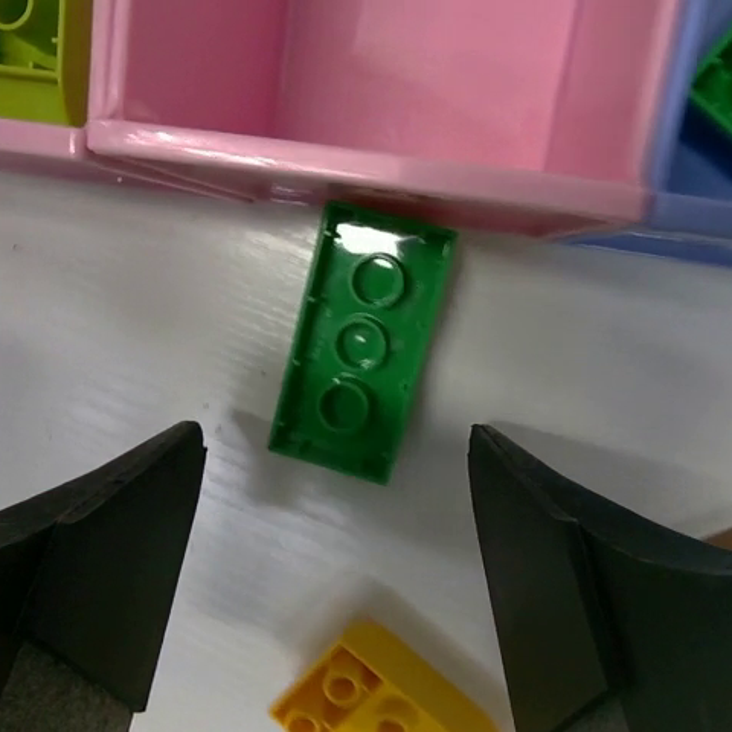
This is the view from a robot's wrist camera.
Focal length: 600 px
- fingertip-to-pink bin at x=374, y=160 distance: 3.3 inches
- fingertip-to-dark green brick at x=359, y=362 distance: 0.8 inches
